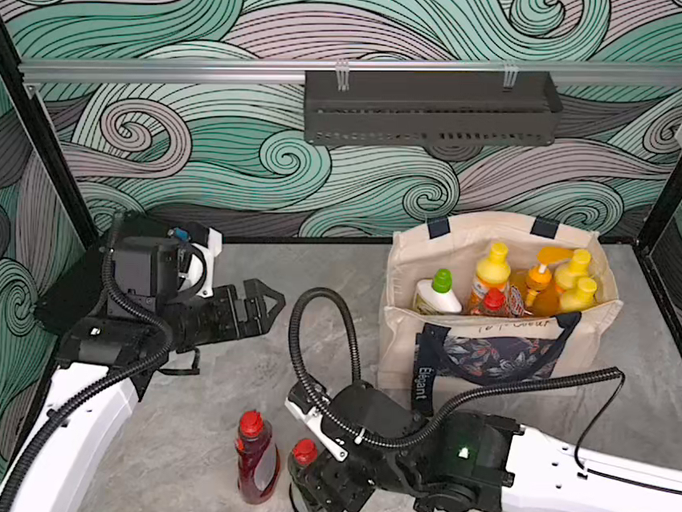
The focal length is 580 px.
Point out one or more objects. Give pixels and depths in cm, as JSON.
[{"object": "large orange dish soap bottle", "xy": [541, 292], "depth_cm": 92.6}, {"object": "yellow-green bottle red cap", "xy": [494, 305], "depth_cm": 89.1}, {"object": "red liquid bottle red cap", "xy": [259, 465], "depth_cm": 79.4}]
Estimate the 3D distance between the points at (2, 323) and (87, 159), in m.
0.356
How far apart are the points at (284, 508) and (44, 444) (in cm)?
48.6
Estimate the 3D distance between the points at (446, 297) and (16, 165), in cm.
76.7
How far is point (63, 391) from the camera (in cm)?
49.4
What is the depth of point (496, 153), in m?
1.129
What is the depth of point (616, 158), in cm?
113.3
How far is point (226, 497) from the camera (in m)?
0.889
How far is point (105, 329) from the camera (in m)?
0.542
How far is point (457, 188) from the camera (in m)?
1.186
